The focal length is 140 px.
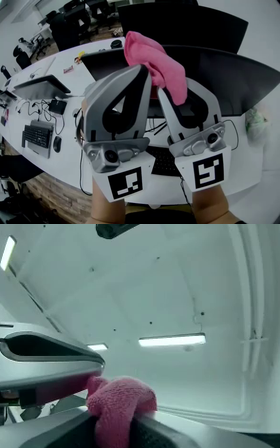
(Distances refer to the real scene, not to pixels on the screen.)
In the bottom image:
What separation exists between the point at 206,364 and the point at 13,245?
4.518m

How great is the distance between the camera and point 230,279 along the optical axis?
1.883m

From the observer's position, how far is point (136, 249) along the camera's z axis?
200.1cm

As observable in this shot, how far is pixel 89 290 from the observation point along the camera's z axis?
2.809 metres

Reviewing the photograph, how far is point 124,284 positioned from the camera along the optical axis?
2.497 meters

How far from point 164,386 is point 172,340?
4.710 ft

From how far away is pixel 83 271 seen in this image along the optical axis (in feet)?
8.374

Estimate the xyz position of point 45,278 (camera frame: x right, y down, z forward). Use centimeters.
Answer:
(-231.7, -147.1, 295.3)

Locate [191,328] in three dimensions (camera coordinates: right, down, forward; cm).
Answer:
(96.4, -15.0, 270.2)

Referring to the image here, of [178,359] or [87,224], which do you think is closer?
[87,224]

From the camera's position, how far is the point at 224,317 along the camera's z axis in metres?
2.330

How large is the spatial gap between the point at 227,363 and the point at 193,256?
7.311 feet

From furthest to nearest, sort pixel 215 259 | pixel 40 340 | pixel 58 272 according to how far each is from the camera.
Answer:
pixel 58 272 → pixel 215 259 → pixel 40 340

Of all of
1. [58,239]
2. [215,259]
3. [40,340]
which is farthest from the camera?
[58,239]

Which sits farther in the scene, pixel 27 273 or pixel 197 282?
pixel 27 273

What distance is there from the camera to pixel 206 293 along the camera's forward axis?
2.170 meters

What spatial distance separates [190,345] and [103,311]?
1957 mm

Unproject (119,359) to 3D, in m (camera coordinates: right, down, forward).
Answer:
(-0.618, 0.705, 4.268)

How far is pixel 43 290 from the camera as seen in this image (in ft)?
10.708

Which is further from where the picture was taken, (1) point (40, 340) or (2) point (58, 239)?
(2) point (58, 239)

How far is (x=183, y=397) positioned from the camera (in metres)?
2.881

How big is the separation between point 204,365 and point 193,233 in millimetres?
2547

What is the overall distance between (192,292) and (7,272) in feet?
16.057
